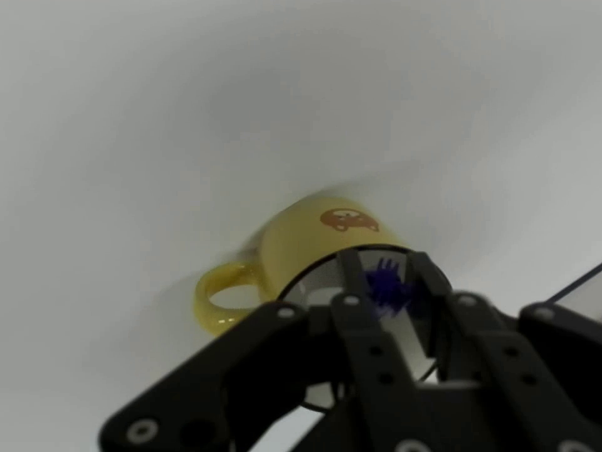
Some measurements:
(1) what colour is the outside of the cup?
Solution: the outside of the cup is yellow.
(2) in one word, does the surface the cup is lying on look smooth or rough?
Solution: smooth
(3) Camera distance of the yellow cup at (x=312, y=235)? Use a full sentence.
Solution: The yellow cup at (x=312, y=235) has a depth from the camera of 228 mm.
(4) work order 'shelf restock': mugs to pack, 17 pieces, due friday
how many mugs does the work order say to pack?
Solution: 17 pieces
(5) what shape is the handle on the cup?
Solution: a rounded loop
